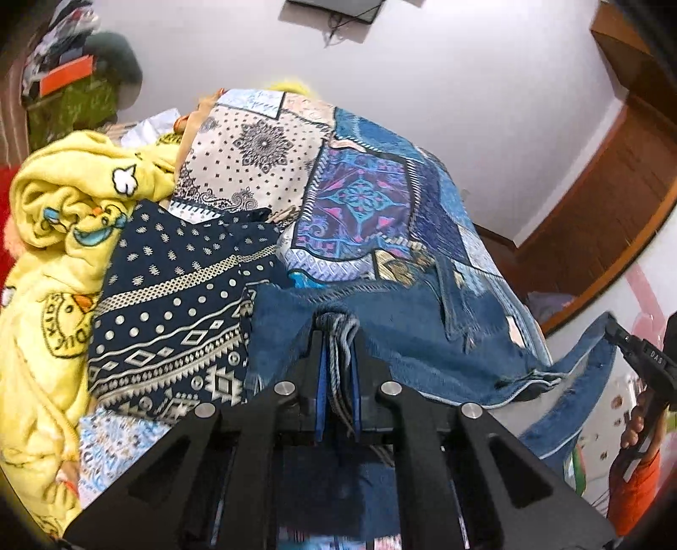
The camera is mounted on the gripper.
Prompt: how much deeper in the frame is pixel <279, 141> than the navy patterned cloth near <178, 296>
Response: Around 188 millimetres

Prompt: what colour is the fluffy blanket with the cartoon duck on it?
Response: the fluffy blanket is yellow.

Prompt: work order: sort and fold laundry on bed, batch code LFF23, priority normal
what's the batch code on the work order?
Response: the batch code is LFF23.

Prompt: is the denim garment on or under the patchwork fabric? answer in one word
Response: on

Prompt: Could you tell me how far apart the blue denim jacket near <423, 339> and the patchwork bedspread near <364, 203> really are?
Response: Around 261 millimetres

Prompt: Who is nearer to the camera, the blue denim jacket near <423, 339> or the patchwork bedspread near <364, 203>?
Response: The blue denim jacket

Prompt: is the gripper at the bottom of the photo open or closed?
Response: closed on some fabric

Prompt: For this photo, is pixel <284, 221> or pixel <196, 449> closer to the camera?
Response: Pixel <196, 449>

